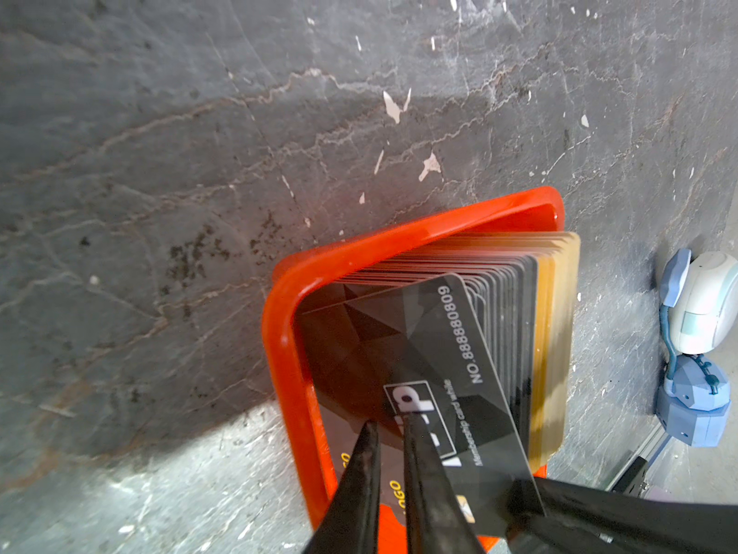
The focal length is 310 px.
Input: From where this photo was taken, how far away is the surface at (232, 320), in millimeters? Just the number.
Output: 95
Input: Report the depth value at the surface at (693, 64). Report lengths in millimeters. Just the number.
Output: 210
Input: Tell me: the surface at (276, 171) or the surface at (668, 79), which is nearer the camera?
Output: surface at (276, 171)
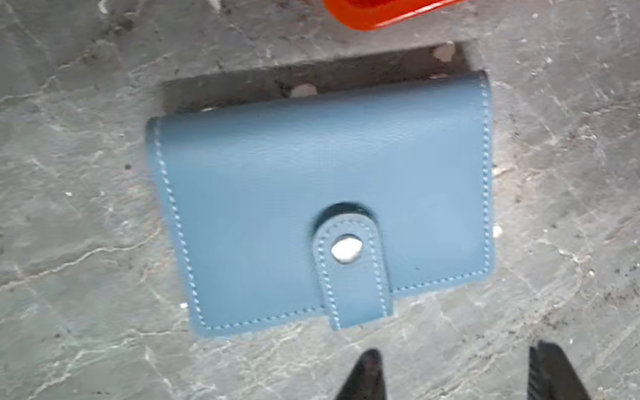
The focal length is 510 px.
Input: From where this photo was taken, how far away is the surface at (134, 115), in millimeters? Just the number.
Output: 182
Input: Report the depth value at the surface at (111, 97). Report lengths in millimeters. Just the number.
Output: 179
Input: Tell me: the surface at (294, 45) or the surface at (344, 20), which is nearer the camera?
Output: surface at (344, 20)
